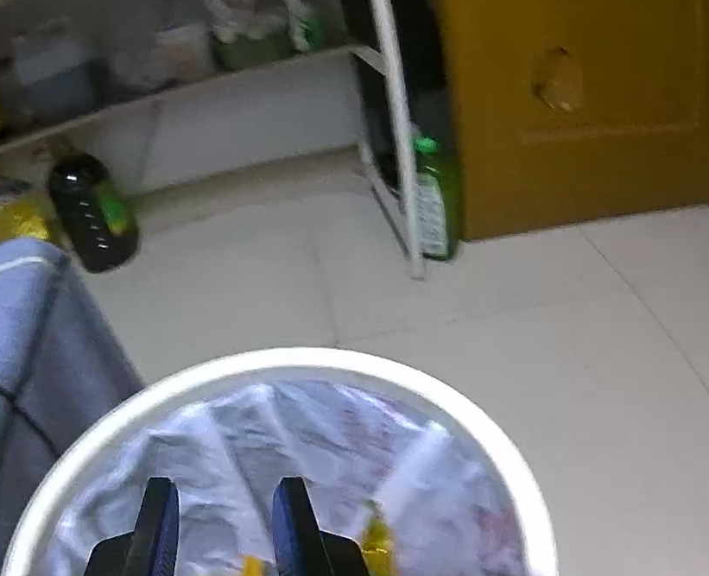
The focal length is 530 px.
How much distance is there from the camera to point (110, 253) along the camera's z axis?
1.148m

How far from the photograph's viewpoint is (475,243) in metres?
1.076

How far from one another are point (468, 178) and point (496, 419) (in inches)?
18.11

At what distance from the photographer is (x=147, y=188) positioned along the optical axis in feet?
4.062

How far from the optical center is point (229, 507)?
0.984 feet

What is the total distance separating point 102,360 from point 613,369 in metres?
0.731

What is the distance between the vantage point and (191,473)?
28.1 centimetres

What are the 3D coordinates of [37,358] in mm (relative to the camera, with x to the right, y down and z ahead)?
(-212, 44, 310)

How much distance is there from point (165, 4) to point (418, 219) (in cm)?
72.0

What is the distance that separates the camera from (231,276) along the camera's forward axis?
1.073 m

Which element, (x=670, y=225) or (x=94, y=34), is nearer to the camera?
(x=94, y=34)

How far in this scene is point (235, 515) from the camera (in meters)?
0.304

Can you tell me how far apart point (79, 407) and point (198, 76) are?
0.824 m

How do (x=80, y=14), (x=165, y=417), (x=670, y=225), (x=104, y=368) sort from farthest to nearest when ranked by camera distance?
(x=670, y=225)
(x=80, y=14)
(x=104, y=368)
(x=165, y=417)

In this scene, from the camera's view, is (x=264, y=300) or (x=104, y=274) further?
(x=104, y=274)

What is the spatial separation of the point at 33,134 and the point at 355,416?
1006mm

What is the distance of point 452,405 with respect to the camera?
24.0 cm

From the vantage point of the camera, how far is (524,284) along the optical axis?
956 millimetres

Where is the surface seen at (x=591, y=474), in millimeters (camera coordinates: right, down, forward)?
(329, 228, 631)

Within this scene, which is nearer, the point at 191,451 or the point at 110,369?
the point at 191,451

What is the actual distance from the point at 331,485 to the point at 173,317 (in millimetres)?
774

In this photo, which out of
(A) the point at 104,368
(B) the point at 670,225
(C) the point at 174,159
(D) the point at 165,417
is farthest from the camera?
(C) the point at 174,159

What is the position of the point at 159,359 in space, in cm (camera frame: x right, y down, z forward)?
(-34.7, 12.6, 89.9)
